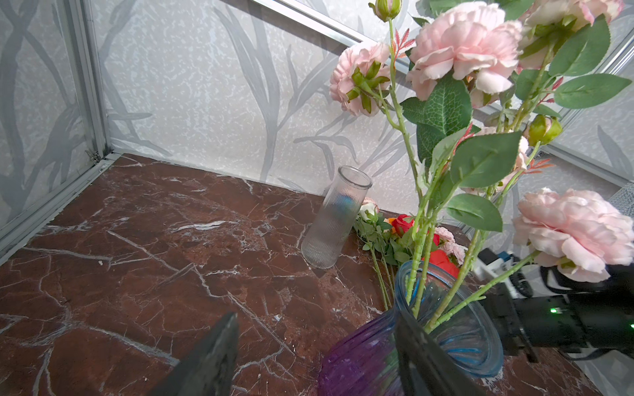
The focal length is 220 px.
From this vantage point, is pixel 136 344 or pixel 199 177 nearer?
pixel 136 344

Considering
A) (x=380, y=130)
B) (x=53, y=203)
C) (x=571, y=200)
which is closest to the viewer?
(x=571, y=200)

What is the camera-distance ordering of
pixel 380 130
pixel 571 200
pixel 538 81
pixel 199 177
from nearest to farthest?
1. pixel 571 200
2. pixel 538 81
3. pixel 199 177
4. pixel 380 130

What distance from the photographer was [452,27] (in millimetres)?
164

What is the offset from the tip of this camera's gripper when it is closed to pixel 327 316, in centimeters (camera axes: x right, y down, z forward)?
(2.2, 15.2, 30.8)

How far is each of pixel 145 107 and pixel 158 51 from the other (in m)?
0.13

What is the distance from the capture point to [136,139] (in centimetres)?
55.9

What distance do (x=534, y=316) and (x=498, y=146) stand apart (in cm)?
26.8

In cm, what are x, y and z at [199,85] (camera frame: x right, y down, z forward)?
(-27.0, -24.2, 51.6)

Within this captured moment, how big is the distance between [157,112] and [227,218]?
0.30 metres

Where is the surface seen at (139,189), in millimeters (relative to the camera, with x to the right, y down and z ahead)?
(-371, -14, 468)

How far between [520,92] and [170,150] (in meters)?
0.69

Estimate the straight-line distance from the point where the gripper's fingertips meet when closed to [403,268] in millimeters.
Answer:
156

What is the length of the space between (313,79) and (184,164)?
38.9cm

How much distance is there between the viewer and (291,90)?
0.55m

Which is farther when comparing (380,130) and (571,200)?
(380,130)

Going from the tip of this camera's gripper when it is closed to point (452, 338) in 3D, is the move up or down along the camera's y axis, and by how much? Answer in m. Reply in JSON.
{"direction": "down", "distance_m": 0.084}

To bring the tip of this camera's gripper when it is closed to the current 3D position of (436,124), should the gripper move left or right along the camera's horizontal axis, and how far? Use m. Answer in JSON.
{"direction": "right", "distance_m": 0.105}

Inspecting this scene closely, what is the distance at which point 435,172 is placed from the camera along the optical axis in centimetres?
19.8

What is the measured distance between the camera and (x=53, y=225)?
0.35 metres

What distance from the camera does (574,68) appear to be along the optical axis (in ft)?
0.66

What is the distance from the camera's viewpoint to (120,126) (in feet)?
1.77

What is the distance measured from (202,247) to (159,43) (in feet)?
1.33

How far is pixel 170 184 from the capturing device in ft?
1.67

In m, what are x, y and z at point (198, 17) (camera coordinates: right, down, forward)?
(-0.236, -0.339, 0.448)

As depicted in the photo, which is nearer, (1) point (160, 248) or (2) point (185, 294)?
(2) point (185, 294)

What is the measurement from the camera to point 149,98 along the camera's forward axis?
51.5cm
